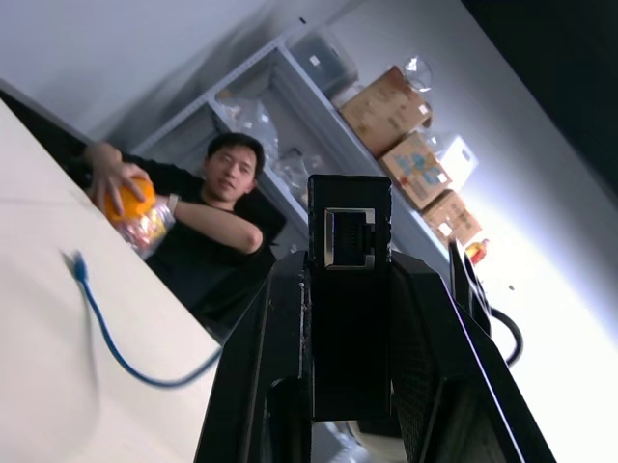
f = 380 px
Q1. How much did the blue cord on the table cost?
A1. The photo can't tell me that.

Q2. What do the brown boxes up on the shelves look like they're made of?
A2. They look like they're made of cardboard.

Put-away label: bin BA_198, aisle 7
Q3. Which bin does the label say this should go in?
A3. Bin BA_198

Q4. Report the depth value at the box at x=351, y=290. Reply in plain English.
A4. Its depth is about 3.6 in.

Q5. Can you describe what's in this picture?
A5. A tilted view past a black gripper shows a person in a dark top holding something orange beside a white table, with shelves and boxes behind.

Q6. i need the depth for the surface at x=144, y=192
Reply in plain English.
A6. Approximately 33.0 in.

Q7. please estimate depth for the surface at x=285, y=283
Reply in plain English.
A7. About 3.1 in from the camera.

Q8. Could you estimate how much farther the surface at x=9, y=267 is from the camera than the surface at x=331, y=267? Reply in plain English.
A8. About 8.7 in further away.

